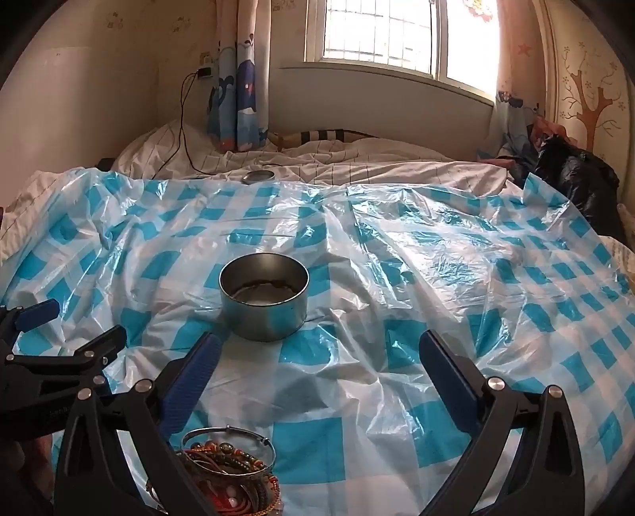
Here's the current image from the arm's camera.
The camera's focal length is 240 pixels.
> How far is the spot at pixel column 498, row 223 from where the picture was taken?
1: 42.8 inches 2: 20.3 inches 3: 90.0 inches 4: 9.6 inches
2: 20.3 inches
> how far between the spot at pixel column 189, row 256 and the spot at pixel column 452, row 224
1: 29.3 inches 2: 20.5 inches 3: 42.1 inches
2: 20.5 inches
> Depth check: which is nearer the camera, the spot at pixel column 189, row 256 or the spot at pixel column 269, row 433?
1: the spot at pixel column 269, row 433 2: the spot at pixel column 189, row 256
1: the spot at pixel column 269, row 433
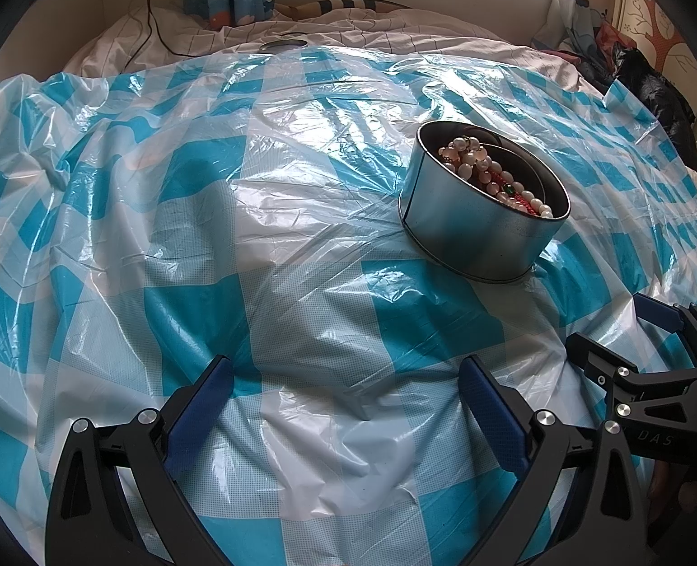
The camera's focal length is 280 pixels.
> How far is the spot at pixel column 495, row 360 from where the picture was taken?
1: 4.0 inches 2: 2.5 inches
1: 4.0 inches
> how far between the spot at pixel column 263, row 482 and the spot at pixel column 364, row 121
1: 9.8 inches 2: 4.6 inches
1: 9.8 inches
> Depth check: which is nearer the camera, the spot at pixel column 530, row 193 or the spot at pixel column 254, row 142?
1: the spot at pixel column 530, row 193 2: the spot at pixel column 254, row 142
1: the spot at pixel column 530, row 193
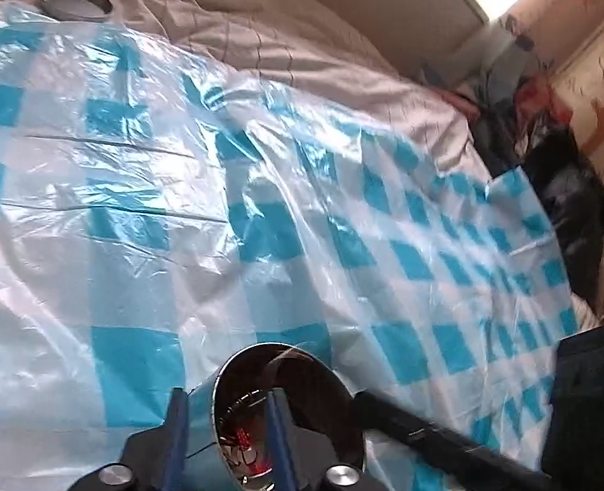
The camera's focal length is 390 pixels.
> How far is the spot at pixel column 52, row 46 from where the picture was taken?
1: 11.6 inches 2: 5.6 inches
1: 11.6 inches
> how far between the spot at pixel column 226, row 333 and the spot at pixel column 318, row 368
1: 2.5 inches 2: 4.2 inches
1: 2.5 inches
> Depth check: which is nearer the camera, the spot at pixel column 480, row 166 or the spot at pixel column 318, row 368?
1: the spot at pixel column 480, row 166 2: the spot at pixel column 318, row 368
2: the spot at pixel column 318, row 368
